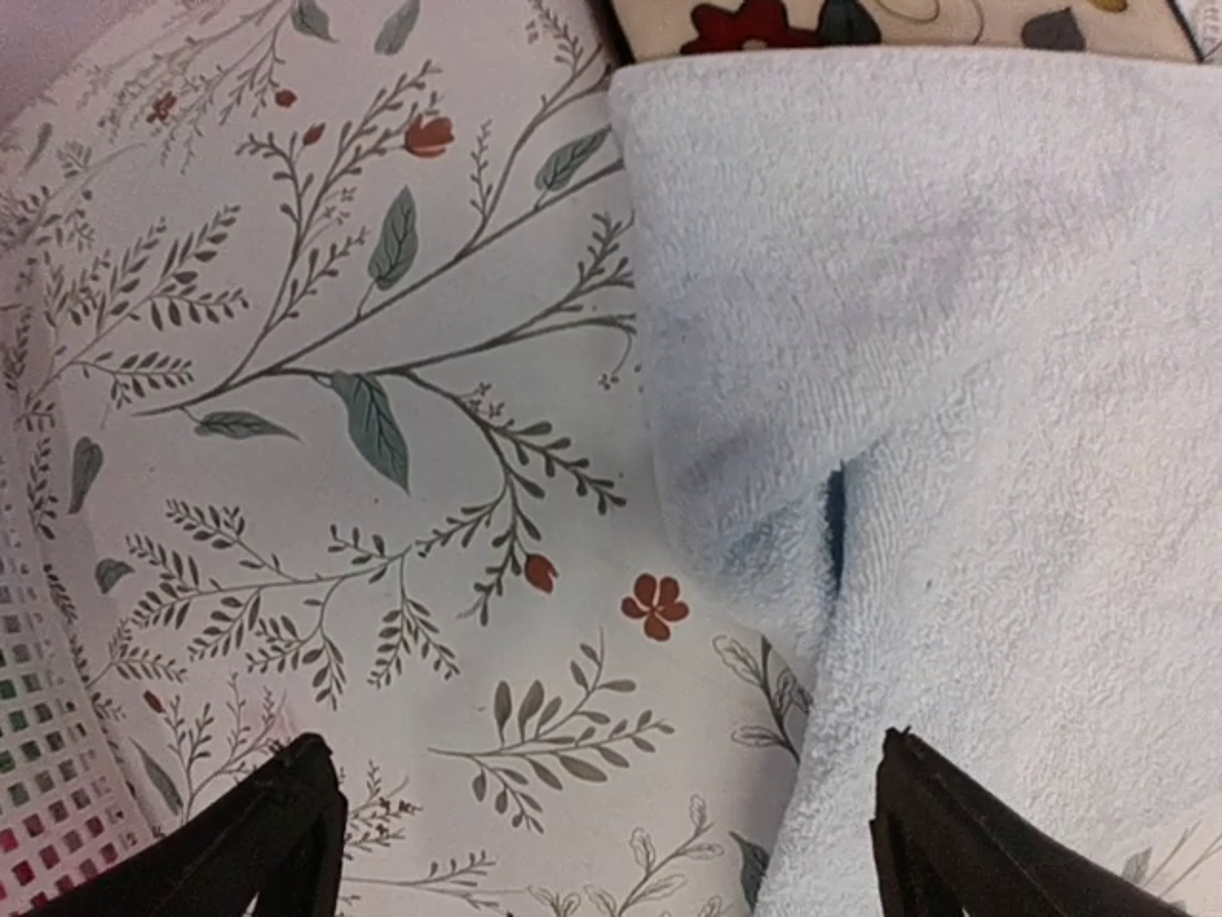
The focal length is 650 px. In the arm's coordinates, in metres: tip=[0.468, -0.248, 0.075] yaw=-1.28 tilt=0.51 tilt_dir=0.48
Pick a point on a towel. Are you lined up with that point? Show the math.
Towel: at (1041, 511)
Where the gripper would land: (637, 663)
Gap right in the picture ≈ 0.114 m
Gap up in the picture ≈ 0.038 m
Picture right, in the arm's axes = (cos(yaw), sin(yaw)) = (cos(-1.28), sin(-1.28)) = (0.287, -0.958)
Picture up, in the arm's axes = (-sin(yaw), cos(yaw)) = (0.958, 0.287)
Move = gap right × picture right + gap up × picture up = 0.114 × (0.287, -0.958) + 0.038 × (0.958, 0.287) = (0.069, -0.098) m
New position = tip + move = (0.468, -0.248) + (0.069, -0.098) = (0.537, -0.346) m
Distance to move = √(0.069² + (-0.098)²) = 0.120 m
Lined up (within 0.02 m)? 0.120 ≥ 0.02, so no
